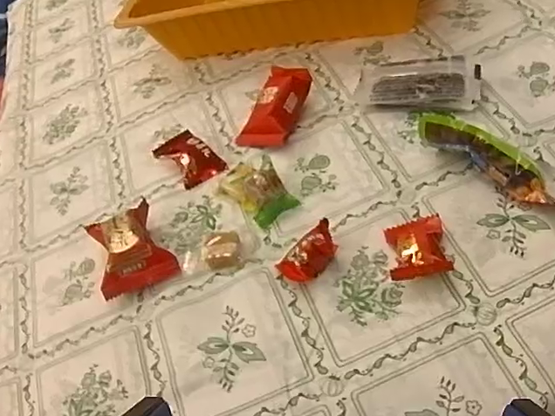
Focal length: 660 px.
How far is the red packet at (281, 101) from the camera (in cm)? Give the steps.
Real size ≈ 6.5 cm
Edge pixels: (258, 147), (299, 67)
Size in pixels = √((299 - 258)² + (147 - 67)²) = 90 px
Distance = focal length × real size / size in pixels = 660 × 6.5 / 90 = 47.7 cm
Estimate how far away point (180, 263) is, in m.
0.406
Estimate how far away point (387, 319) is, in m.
0.348
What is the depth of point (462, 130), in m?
0.379
